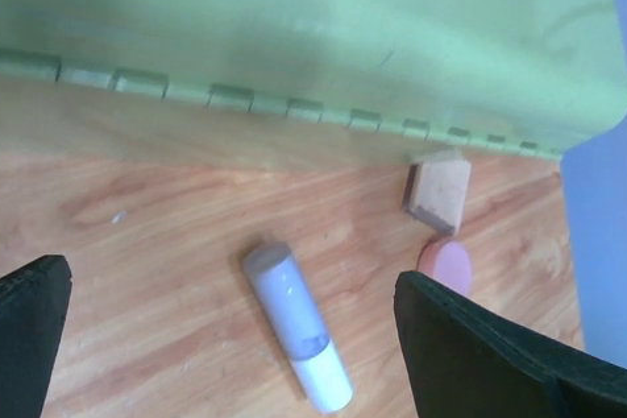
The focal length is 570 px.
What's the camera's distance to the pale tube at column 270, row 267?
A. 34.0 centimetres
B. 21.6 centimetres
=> A.
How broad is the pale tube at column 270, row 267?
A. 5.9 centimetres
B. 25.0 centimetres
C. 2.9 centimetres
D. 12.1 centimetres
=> C.
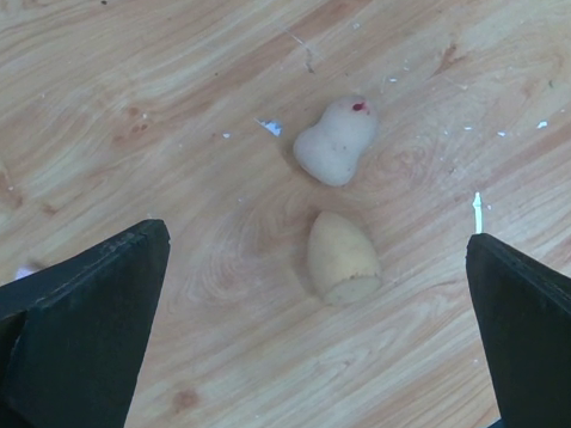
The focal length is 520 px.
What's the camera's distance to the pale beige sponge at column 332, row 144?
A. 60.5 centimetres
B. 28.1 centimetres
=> B.
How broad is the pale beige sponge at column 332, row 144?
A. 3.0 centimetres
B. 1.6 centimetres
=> A.
